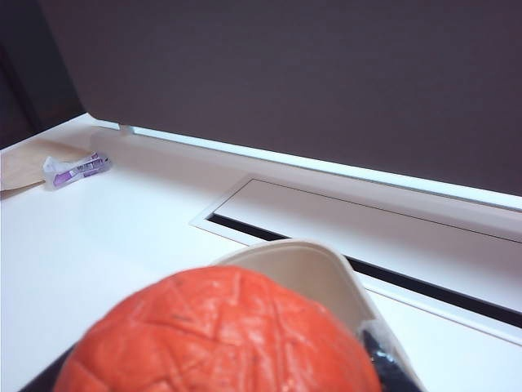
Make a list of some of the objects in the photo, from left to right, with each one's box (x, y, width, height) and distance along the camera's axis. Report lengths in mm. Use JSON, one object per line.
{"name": "brown paper", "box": [0, 138, 91, 53], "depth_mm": 594}
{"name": "dark gray partition panel", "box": [41, 0, 481, 195], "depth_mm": 324}
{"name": "purple plastic packet", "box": [43, 153, 69, 36], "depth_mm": 522}
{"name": "beige plastic bowl", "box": [215, 239, 207, 149], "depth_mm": 279}

